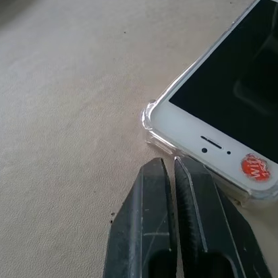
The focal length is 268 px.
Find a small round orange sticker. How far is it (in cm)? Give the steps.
Position in the image: (254, 168)
Edge pixels: (241, 161), (270, 175)
Apparent size = sqrt((270 - 241)^2 + (175 - 161)^2) = 32 px
Actual size ≈ 1.1 cm
Distance = focal length * actual size / apparent size = 268 * 1.1 / 32 = 9.2 cm
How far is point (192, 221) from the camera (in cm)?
7.2
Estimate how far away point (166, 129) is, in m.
0.110
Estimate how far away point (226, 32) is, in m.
0.148
